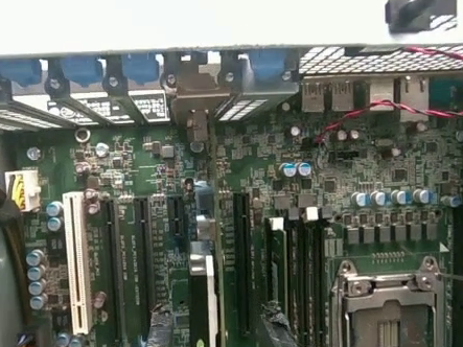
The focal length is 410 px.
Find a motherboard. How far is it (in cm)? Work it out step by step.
Location: (253, 218)
Edge pixels: (31, 303), (452, 228)
Apparent size = sqrt((452 - 31)^2 + (303 - 228)^2) = 428 px
Actual size: about 27.1 cm
Distance = focal length * actual size / apparent size = 410 * 27.1 / 428 = 26.0 cm
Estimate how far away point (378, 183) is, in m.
0.261
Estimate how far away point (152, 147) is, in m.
0.253
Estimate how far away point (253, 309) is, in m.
0.262
